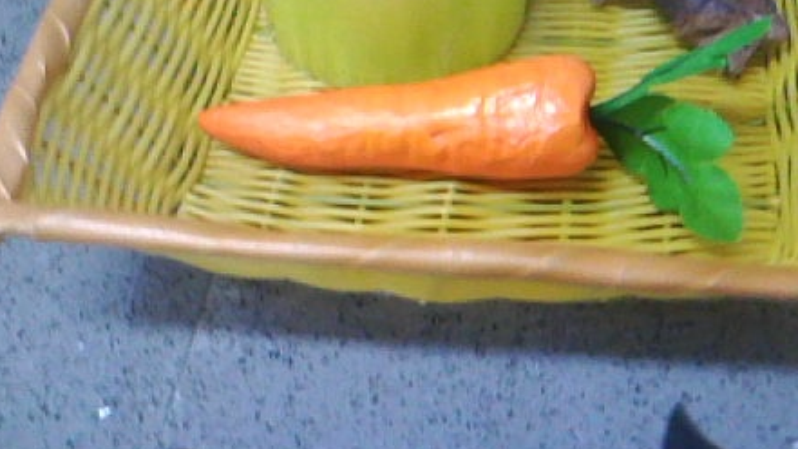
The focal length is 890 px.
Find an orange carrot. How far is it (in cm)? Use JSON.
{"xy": [505, 122], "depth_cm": 29.6}
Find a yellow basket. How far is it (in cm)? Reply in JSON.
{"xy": [152, 33], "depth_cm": 32.7}
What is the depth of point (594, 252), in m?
0.237
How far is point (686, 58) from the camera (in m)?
0.305
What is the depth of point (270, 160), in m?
0.323
